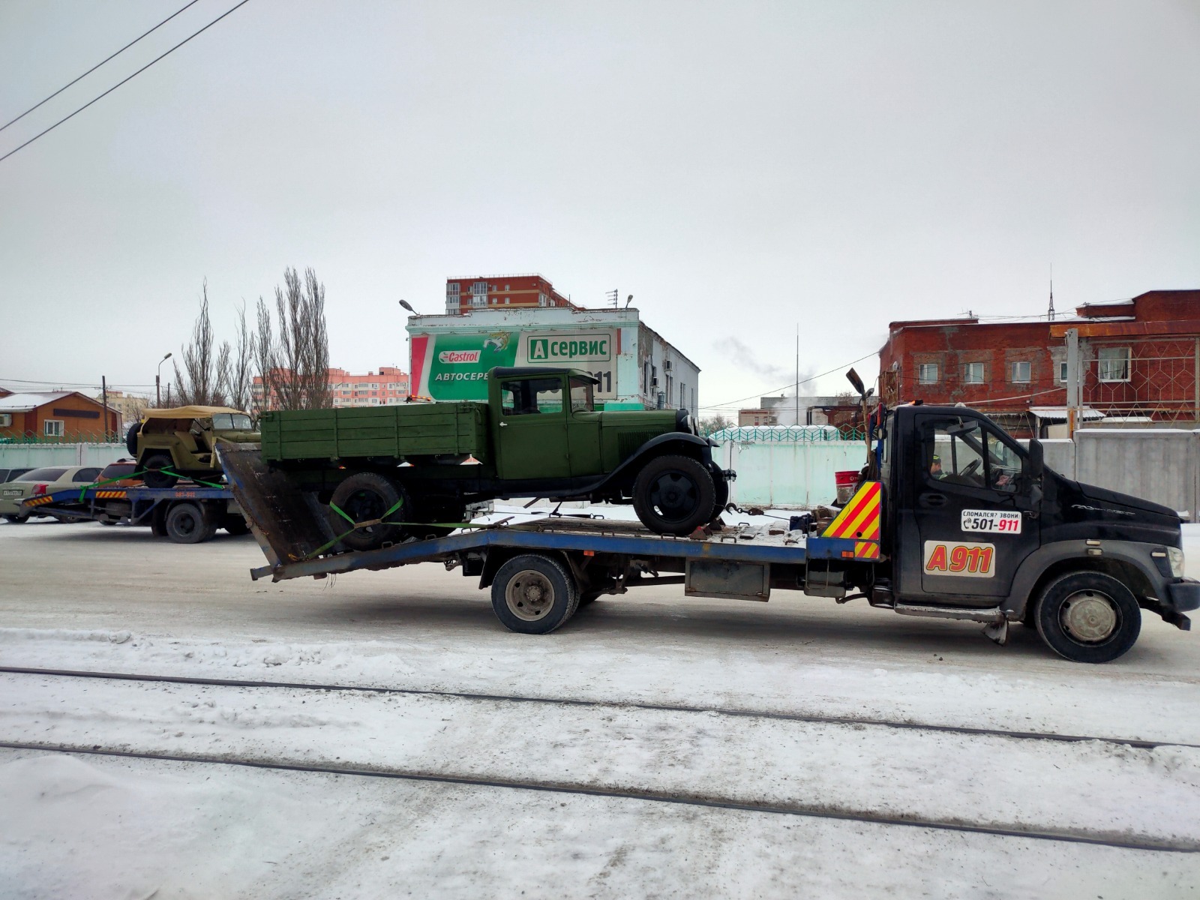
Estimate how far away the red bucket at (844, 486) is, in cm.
843.0
